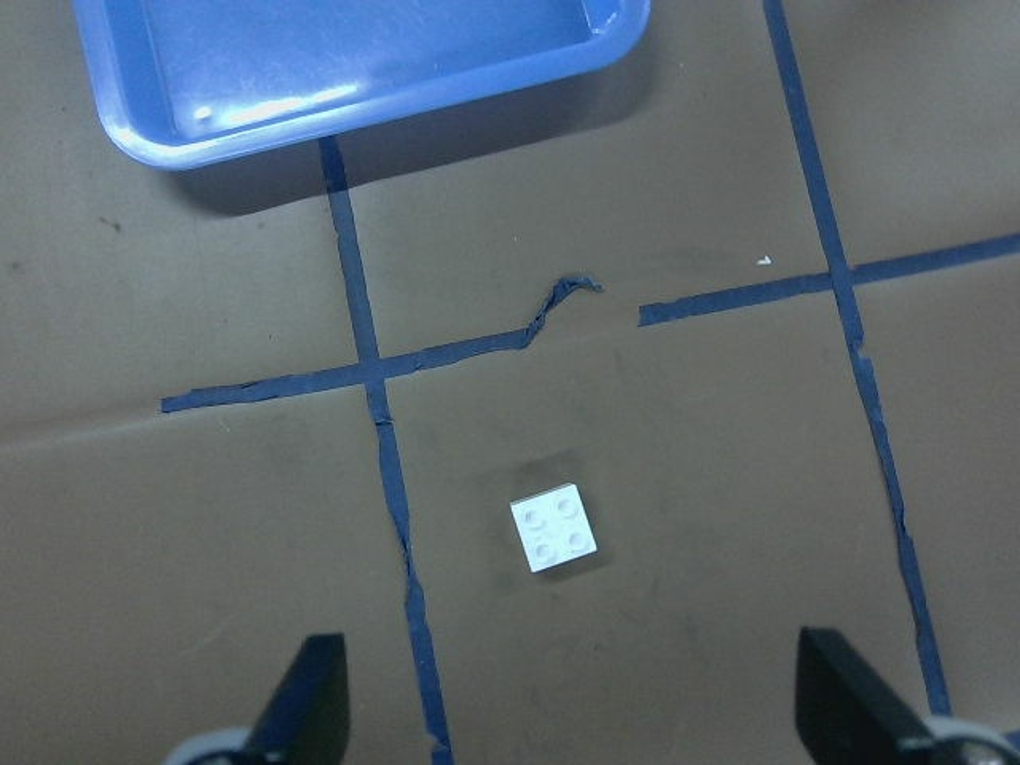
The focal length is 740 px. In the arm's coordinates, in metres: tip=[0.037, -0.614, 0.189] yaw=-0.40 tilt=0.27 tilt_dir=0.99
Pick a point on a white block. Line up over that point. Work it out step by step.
White block: at (550, 518)
Spot straight below the gripper: (522, 574)
Gap right in the picture: about 0.012 m
Gap up in the picture: about 0.026 m
Picture right, in the arm's axes = (cos(yaw), sin(yaw)) = (cos(-0.40), sin(-0.40)) = (0.921, -0.389)
Picture up, in the arm's axes = (-sin(yaw), cos(yaw)) = (0.389, 0.921)
Move = gap right * picture right + gap up * picture up = 0.012 * (0.921, -0.389) + 0.026 * (0.389, 0.921) = (0.021, 0.019) m
Target = tip + move = (0.037, -0.614) + (0.021, 0.019) = (0.058, -0.595) m
Length of the move = sqrt(0.021^2 + 0.019^2) = 0.028 m
Lined up to begin with (within 0.02 m)? 0.028 >= 0.02, so no
